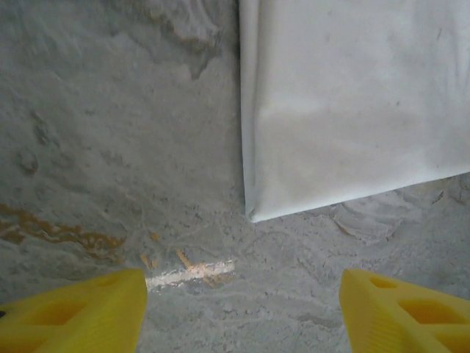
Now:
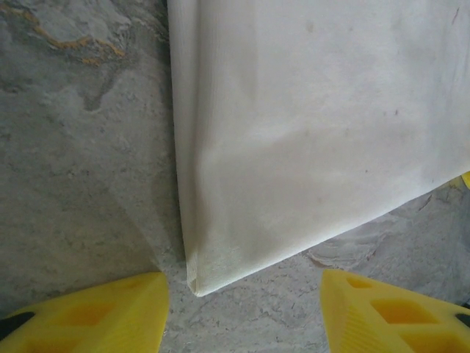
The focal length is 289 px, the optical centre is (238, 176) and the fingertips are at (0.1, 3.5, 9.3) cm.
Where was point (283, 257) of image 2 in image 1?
[316, 204]
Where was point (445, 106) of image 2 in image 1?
[441, 105]
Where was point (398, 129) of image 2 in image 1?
[400, 116]
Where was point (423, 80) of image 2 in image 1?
[417, 80]
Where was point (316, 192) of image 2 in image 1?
[338, 156]
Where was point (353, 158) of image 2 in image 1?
[365, 134]
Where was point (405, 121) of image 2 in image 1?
[405, 111]
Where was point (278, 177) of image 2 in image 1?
[310, 140]
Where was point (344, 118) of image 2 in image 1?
[356, 104]
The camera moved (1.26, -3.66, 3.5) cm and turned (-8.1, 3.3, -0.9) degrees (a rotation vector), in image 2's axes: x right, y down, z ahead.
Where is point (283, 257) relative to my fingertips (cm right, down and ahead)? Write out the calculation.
Match in image 1: (316, 204)
Lens distortion: small
Corrected for the turn = (316, 204) rotated by (8.1, -3.3, 0.9) degrees = (298, 164)
Parallax in y = 164 - 257 = -93 px
Pixels from centre = 164 - 176 = -12 px
Depth = (focal length × move down - pixels from centre × move ahead) / parallax = (289 × (-3.66) - (-12) × 3.5) / (-93) = (-1057.74 - (-42)) / (-93) = -1015.74 / (-93) = 10.9 cm
Right of the camera = (x - centre x) × depth / focal length = (283 - 238) × 10.9 / 289 = 1.7 cm
Down from the camera = (y - centre y) × depth / focal length = (257 - 176) × 10.9 / 289 = 3.1 cm
Offset = (right, down, depth) - fingertips = (1.7, 3.1, 10.9) - (0.1, 3.5, 9.3) = (1.6, -0.4, 1.6) cm
Between the fingers? no
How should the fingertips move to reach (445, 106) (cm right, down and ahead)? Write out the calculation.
Match in image 1: (441, 105)
Lens distortion: small
Corrected for the turn = (441, 105) rotated by (8.1, -3.3, 0.9) degrees = (427, 67)
Parallax in y = 67 - 106 = -39 px
Pixels from centre = 67 - 176 = -109 px
Depth = (focal length × move down - pixels from centre × move ahead) / parallax = (289 × (-3.66) - (-109) × 3.5) / (-39) = (-1057.74 - (-381.5)) / (-39) = -676.24 / (-39) = 17.3 cm
Right of the camera ≈ 12.5 cm
Down from the camera ≈ -4.3 cm
Offset = (right, down, depth) - fingertips = (12.5, -4.3, 17.3) - (0.1, 3.5, 9.3) = (12.4, -7.8, 8.0) cm
Between the fingers? no
